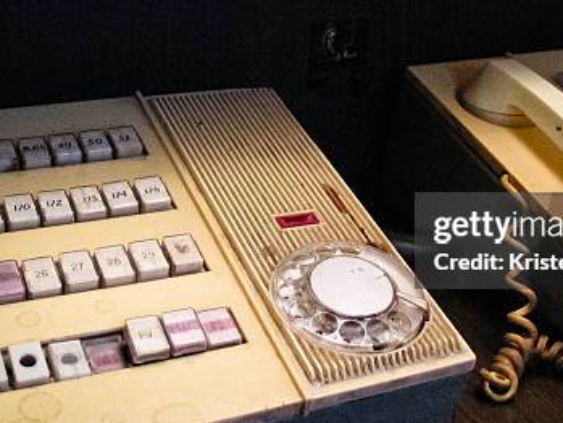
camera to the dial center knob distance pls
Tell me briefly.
Maybe 0.822 metres.

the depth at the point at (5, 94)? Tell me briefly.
Estimated at 0.932 metres.

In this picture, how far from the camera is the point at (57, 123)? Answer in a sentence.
It's roughly 0.908 metres from the lens.

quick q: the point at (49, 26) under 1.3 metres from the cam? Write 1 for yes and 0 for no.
1

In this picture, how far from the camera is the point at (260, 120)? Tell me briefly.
Around 0.952 metres.

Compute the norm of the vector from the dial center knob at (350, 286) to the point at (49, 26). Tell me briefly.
0.255 metres

